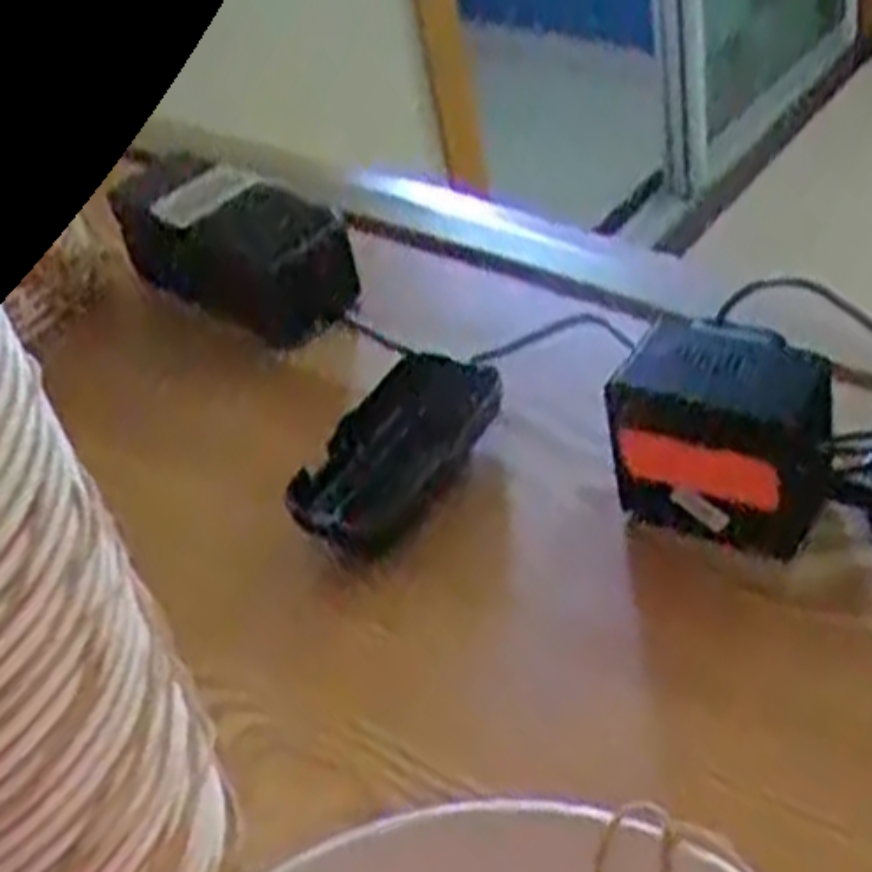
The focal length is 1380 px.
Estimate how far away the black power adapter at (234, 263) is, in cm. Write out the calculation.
Endpoints: (115, 186), (354, 307)
True size ≈ 13.6 cm
Apparent size = √((354 − 115)² + (307 − 186)²) = 268 px
Distance from the camera = focal length × true size / apparent size = 1380 × 13.6 / 268 = 70.0 cm
